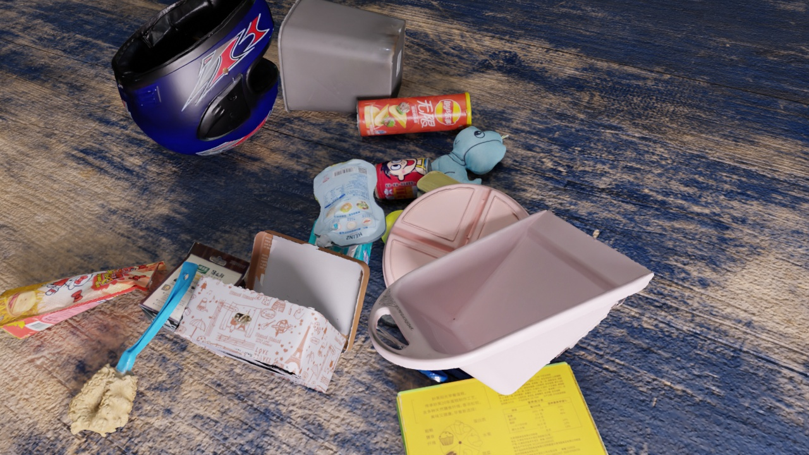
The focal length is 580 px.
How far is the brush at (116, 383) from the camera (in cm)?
76.4
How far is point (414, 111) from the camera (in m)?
1.073
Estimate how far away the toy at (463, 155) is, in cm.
102.7
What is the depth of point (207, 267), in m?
0.819
